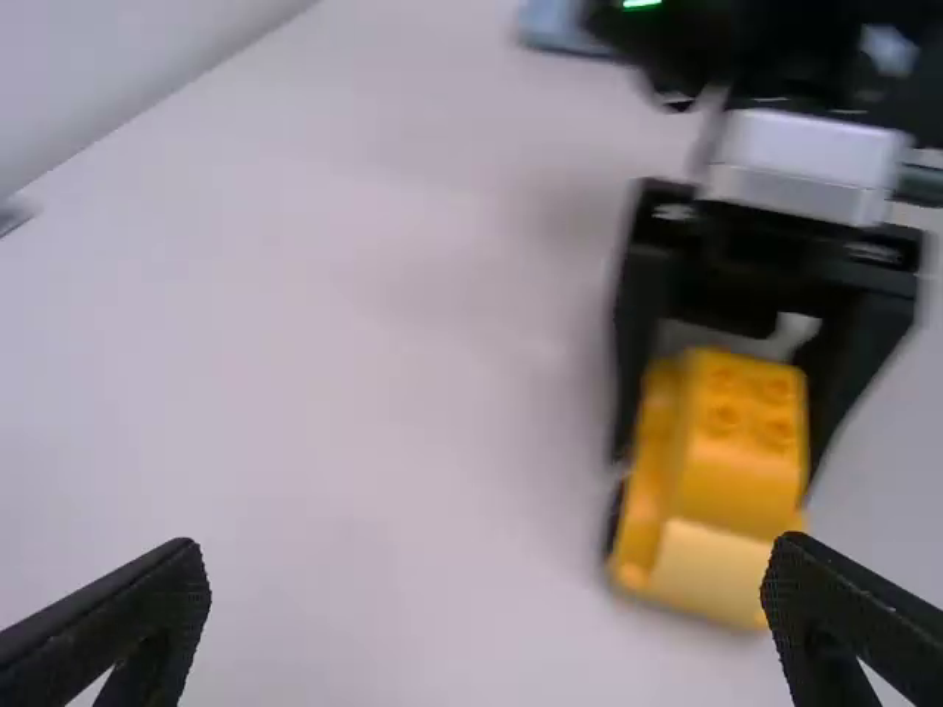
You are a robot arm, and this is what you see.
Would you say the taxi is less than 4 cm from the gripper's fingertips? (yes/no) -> no
